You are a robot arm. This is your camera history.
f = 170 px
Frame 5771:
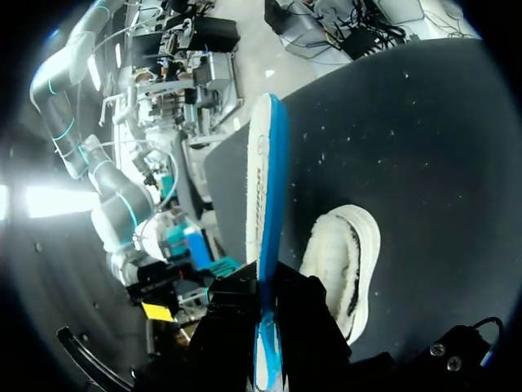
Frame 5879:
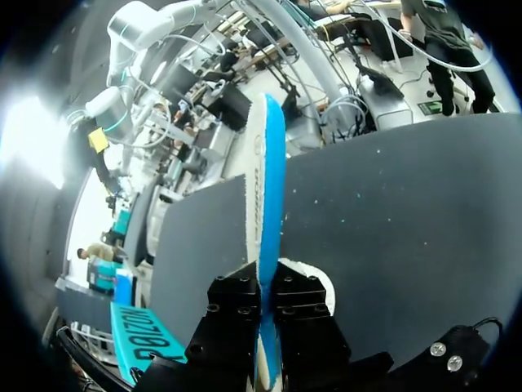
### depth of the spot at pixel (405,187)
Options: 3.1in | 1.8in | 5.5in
5.5in

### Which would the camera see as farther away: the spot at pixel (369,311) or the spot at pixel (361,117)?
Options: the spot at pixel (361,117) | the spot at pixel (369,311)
the spot at pixel (361,117)

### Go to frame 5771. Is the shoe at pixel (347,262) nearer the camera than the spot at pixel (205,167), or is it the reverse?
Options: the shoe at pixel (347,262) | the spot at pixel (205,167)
the shoe at pixel (347,262)

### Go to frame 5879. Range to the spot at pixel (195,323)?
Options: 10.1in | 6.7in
10.1in

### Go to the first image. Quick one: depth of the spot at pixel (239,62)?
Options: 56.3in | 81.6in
56.3in

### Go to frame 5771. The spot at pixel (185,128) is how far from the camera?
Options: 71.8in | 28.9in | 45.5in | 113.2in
113.2in

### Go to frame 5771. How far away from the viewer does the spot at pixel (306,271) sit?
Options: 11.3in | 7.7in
7.7in

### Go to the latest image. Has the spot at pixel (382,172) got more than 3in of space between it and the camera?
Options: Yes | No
Yes

